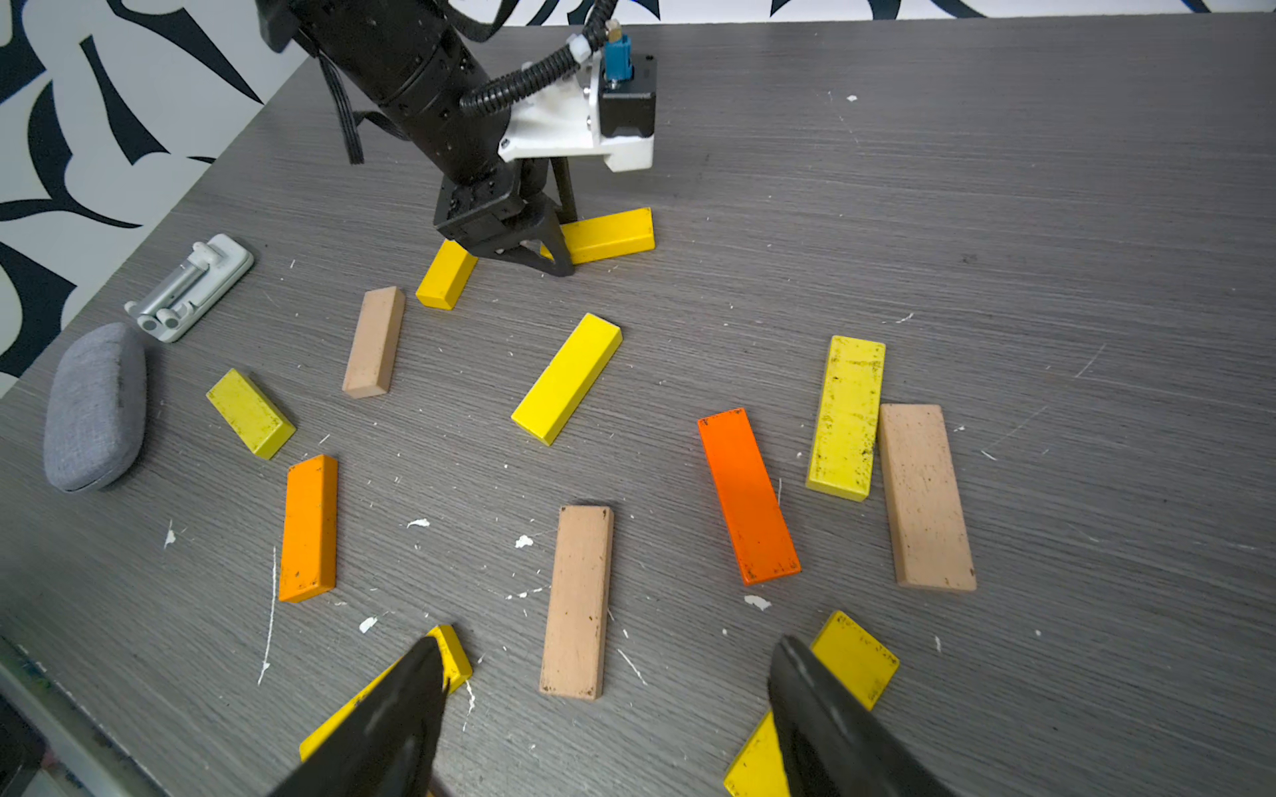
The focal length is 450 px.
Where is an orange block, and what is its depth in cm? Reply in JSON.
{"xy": [746, 493], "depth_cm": 24.1}
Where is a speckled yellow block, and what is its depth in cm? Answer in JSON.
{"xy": [839, 471], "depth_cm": 23.5}
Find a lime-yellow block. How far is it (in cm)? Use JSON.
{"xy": [578, 363], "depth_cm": 30.1}
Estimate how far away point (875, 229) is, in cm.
31.2
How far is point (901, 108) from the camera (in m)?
0.355
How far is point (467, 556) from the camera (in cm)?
27.8
